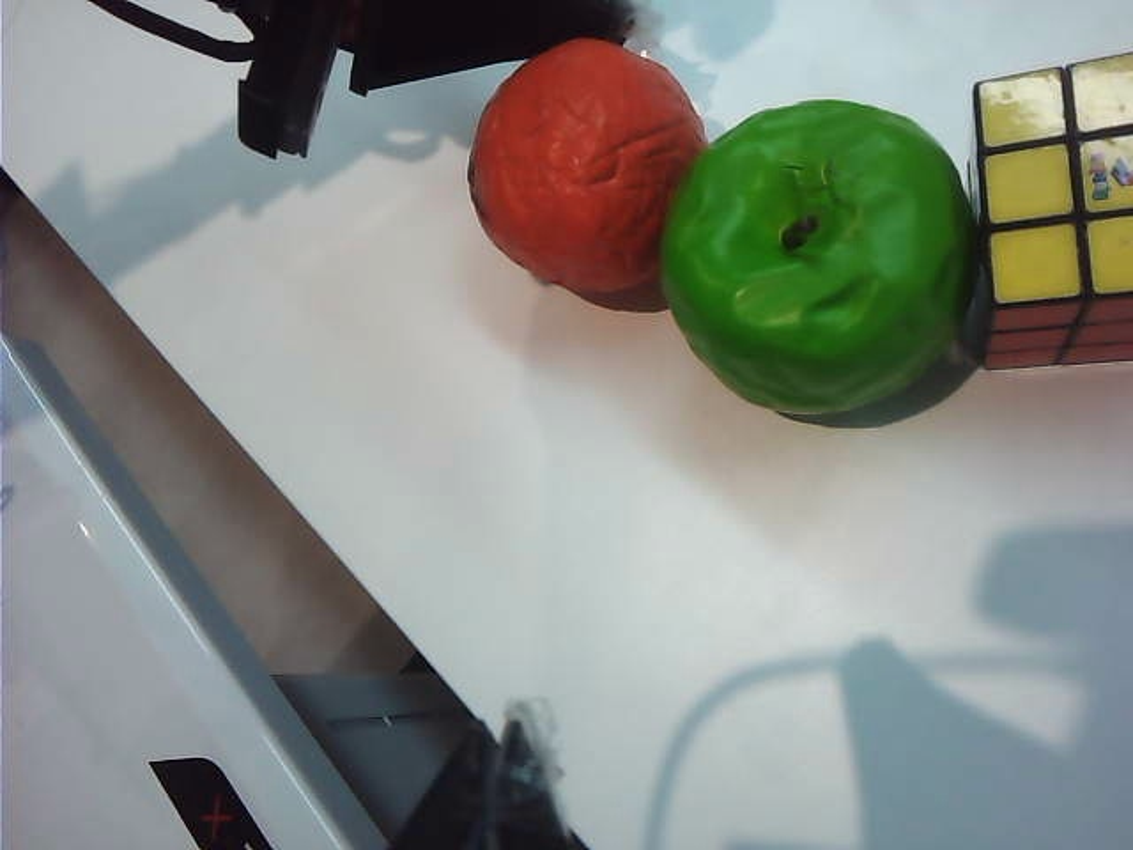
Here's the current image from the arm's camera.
Taking the cube at pixel (1052, 167) as the fixed target, in which direction, right or left, must the apple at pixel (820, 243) travel within the frame?
Answer:
right
Does the apple measure over 3 cm across?
Answer:
Yes
